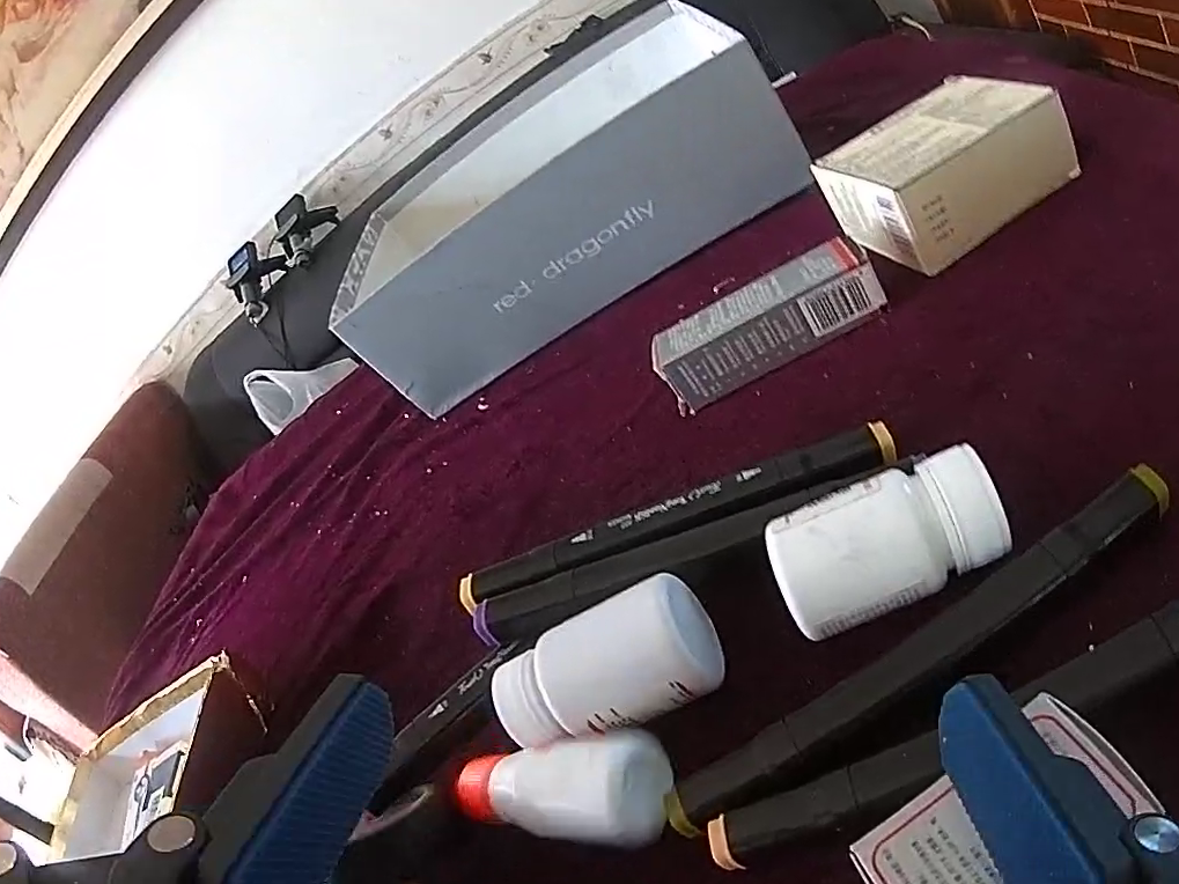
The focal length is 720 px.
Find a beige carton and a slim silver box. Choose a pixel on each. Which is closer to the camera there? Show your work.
Beige carton: pixel (952, 175), depth ≈ 23.9 cm
Slim silver box: pixel (767, 325), depth ≈ 26.3 cm
Depths: 23.9 < 26.3
Closer: beige carton
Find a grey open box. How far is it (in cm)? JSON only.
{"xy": [582, 238], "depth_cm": 36.7}
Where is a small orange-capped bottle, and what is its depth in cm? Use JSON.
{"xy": [570, 788], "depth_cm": 16.3}
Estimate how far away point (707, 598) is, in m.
0.210
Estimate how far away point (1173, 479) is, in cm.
14.8
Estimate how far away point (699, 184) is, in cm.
35.6
